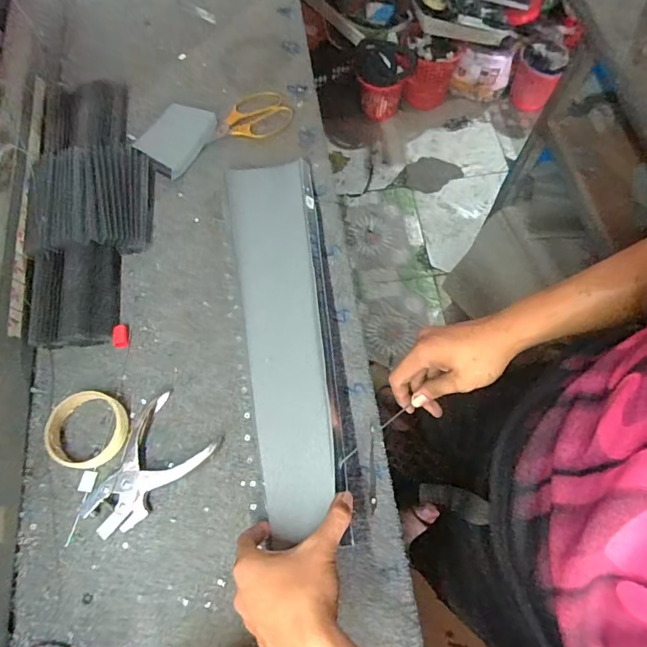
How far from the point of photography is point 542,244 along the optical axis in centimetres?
106.1

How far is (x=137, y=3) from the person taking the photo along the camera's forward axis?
0.815 m

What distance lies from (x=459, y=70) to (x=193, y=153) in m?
1.503

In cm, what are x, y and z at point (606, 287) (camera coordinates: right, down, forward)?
(26.3, -3.4, 41.4)

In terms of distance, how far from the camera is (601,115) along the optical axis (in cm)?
81.4

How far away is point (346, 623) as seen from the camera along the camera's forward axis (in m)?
0.454

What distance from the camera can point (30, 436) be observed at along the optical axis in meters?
0.529

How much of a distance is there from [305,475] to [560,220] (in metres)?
0.856

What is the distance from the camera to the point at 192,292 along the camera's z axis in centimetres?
59.9

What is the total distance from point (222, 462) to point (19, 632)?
252 millimetres

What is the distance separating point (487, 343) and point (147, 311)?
421mm

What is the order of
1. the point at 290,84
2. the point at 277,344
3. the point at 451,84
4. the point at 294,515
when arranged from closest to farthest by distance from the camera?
the point at 294,515 < the point at 277,344 < the point at 290,84 < the point at 451,84

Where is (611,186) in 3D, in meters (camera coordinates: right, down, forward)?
(0.504, -0.240, 0.781)

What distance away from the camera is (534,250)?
1.074 metres

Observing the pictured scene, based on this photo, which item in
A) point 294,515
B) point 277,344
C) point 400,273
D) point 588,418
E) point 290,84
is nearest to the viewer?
point 588,418

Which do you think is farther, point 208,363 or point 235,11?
point 235,11

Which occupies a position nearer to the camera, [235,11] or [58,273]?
[58,273]

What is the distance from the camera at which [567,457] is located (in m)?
0.305

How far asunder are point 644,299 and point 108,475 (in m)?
0.571

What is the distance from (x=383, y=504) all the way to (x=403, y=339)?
102.8 centimetres

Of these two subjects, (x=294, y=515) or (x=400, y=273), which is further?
(x=400, y=273)

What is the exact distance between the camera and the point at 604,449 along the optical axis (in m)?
0.274

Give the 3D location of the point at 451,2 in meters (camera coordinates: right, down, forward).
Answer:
(0.466, -1.172, 1.626)
